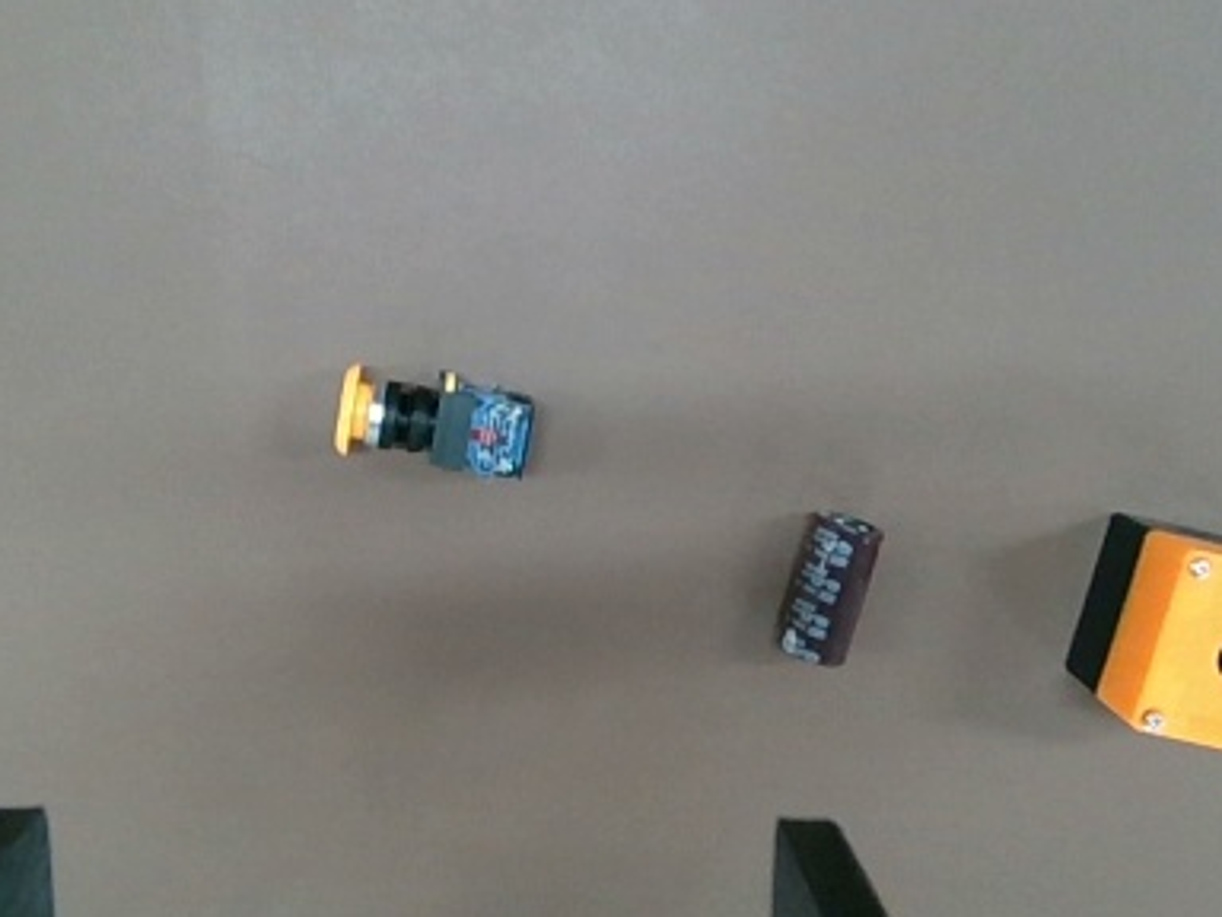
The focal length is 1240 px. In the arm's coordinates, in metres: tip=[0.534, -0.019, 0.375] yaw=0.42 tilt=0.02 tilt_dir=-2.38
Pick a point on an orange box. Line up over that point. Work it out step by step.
Orange box: pixel (1207, 641)
Going straight down, the gripper lands at: (485, 440)
Offset right in the image: about 0.286 m
Offset up in the image: about -0.080 m
Image right, in the arm's axes = (cos(yaw), sin(yaw)) = (cos(0.42), sin(0.42)) = (0.913, 0.408)
Image up, in the arm's axes = (-sin(yaw), cos(yaw)) = (-0.408, 0.913)
Move = offset right * image right + offset up * image up = 0.286 * (0.913, 0.408) + (-0.080) * (-0.408, 0.913) = (0.294, 0.044) m
Target = tip + move = (0.534, -0.019) + (0.294, 0.044) = (0.828, 0.025) m
Distance to move = sqrt(0.294^2 + 0.044^2) = 0.297 m
Lined up already (within 0.02 m)? 0.297 >= 0.02, so no
